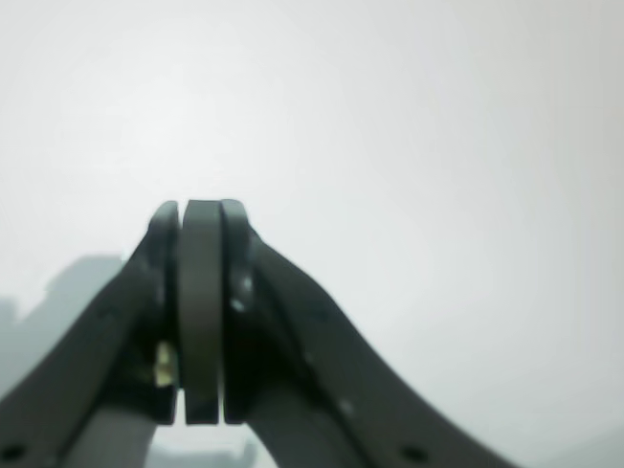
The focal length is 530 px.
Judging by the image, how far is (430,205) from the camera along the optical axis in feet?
0.874

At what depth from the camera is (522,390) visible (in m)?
0.279

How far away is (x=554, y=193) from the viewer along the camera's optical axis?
0.288 m

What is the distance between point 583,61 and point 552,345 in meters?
0.146

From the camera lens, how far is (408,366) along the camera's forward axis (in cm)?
26.2

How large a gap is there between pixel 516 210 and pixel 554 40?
0.087m

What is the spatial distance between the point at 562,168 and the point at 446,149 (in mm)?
66

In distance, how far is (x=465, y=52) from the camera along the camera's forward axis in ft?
0.889

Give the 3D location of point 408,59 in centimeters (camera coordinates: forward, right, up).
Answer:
(25.9, 4.3, 8.1)

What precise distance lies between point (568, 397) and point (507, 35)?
0.610ft

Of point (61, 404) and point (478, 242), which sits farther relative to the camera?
point (478, 242)

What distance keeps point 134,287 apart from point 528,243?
242 millimetres

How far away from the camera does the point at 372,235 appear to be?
0.837 ft

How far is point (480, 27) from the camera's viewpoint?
0.897ft

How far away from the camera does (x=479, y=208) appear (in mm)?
276

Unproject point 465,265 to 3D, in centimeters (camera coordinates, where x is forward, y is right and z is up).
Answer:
(27.4, 7.5, -1.6)

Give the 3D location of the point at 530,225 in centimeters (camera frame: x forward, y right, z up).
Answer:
(28.4, 11.0, 0.4)

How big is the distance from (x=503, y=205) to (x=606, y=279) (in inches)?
2.68

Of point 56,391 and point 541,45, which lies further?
point 541,45

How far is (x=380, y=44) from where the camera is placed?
0.253m
